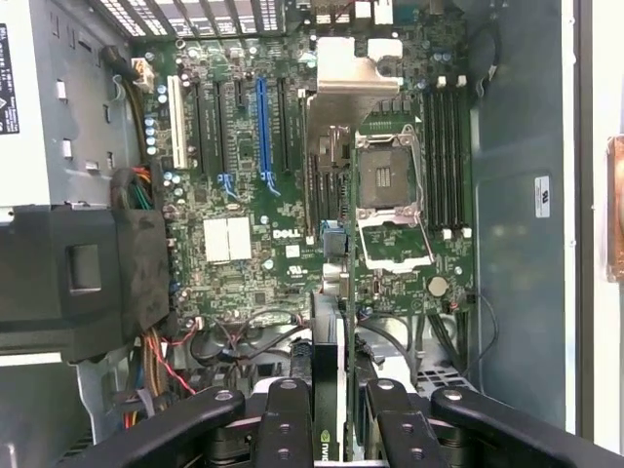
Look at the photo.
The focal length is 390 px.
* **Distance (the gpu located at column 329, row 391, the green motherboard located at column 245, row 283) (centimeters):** 26.8
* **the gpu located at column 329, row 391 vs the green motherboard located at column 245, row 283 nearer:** gpu
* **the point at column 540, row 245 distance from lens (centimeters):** 27.9
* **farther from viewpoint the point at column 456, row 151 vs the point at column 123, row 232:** point at column 456, row 151
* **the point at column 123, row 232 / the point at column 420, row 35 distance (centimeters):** 33.0
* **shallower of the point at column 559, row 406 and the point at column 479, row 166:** point at column 559, row 406
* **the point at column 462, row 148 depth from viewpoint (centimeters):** 38.6
